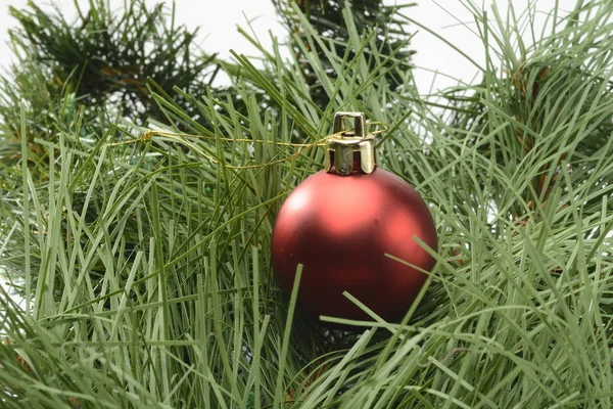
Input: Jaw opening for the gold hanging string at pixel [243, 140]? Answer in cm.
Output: Approximately 0.7 cm.
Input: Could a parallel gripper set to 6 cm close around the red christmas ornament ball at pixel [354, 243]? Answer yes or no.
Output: Yes.
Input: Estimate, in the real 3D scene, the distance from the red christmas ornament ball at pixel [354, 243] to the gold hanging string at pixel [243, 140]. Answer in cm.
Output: I get 4.5 cm.
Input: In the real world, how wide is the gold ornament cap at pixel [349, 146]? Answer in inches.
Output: About 0.5 in.
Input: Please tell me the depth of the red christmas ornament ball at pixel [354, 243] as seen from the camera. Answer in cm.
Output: That's 30.7 cm.
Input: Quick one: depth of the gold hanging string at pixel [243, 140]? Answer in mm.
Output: 333 mm from the camera.
